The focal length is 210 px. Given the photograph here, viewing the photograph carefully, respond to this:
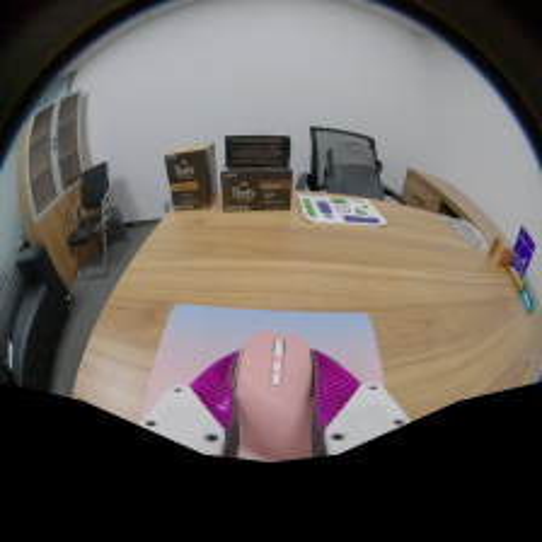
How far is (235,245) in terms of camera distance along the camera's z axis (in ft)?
1.205

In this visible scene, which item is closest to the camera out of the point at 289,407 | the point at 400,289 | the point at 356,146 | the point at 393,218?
the point at 289,407

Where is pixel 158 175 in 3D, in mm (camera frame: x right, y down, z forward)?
(-985, -830, 1519)

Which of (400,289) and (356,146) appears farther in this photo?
(356,146)

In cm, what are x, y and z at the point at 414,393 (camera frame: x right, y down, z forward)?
(16.8, 14.4, 17.0)

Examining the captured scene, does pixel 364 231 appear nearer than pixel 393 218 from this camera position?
Yes

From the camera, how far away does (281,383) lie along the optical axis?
109 millimetres

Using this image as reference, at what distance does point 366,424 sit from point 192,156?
0.485 metres

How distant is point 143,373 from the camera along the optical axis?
0.622 ft

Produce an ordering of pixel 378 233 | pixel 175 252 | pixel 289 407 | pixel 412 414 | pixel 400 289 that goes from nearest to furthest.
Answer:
pixel 289 407 → pixel 412 414 → pixel 400 289 → pixel 175 252 → pixel 378 233

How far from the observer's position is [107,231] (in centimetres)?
161.7

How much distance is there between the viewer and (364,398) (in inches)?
3.22

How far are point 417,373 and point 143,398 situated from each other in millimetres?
321

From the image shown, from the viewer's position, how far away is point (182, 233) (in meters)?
0.398

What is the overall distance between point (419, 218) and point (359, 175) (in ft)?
2.028

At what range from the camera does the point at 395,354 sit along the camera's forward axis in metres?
0.213

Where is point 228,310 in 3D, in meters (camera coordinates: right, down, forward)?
(-0.054, 0.051, 0.263)

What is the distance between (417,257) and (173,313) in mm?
446

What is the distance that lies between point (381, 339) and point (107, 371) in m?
0.352

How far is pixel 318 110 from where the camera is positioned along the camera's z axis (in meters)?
1.180

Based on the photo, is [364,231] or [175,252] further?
[364,231]

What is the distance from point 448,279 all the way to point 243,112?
1583 millimetres

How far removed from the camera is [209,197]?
0.448 metres
